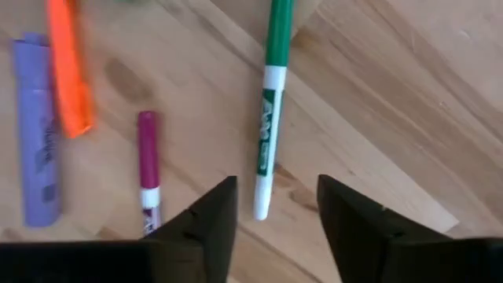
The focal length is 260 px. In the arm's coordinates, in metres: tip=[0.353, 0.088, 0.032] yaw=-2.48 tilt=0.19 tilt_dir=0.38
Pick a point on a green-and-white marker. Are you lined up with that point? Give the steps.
Green-and-white marker: pixel (267, 141)
Spot straight below the gripper: (287, 151)
Gap right in the picture ≈ -0.010 m
Gap up in the picture ≈ 0.008 m
Picture right, in the arm's axes = (cos(yaw), sin(yaw)) = (cos(-2.48), sin(-2.48)) = (-0.789, -0.614)
Picture up, in the arm's axes = (-sin(yaw), cos(yaw)) = (0.614, -0.789)
Move = gap right × picture right + gap up × picture up = -0.010 × (-0.789, -0.614) + 0.008 × (0.614, -0.789) = (0.013, 0.000) m
Target = tip + move = (0.353, 0.088) + (0.013, 0.000) = (0.366, 0.088) m
Distance to move = √(0.013² + 0.000²) = 0.013 m
Lined up (within 0.02 m)? 0.013 < 0.02, so yes
